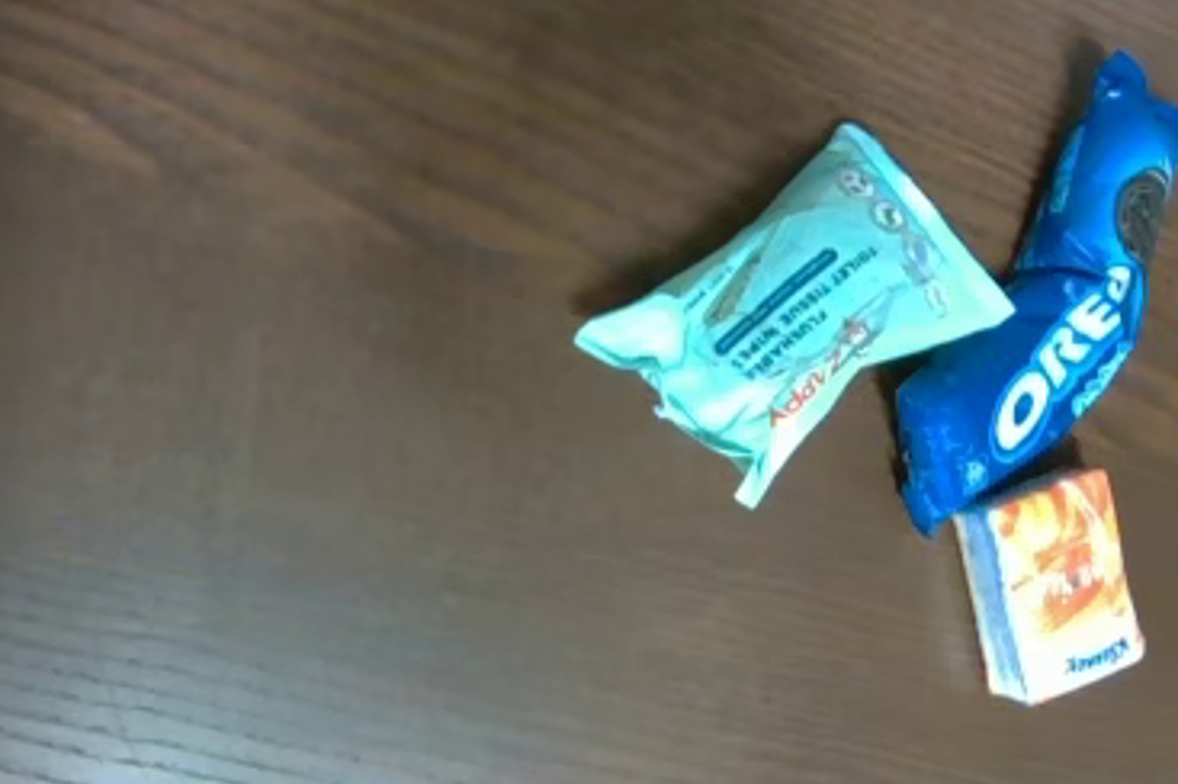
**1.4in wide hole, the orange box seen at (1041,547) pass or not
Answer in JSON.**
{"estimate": false}

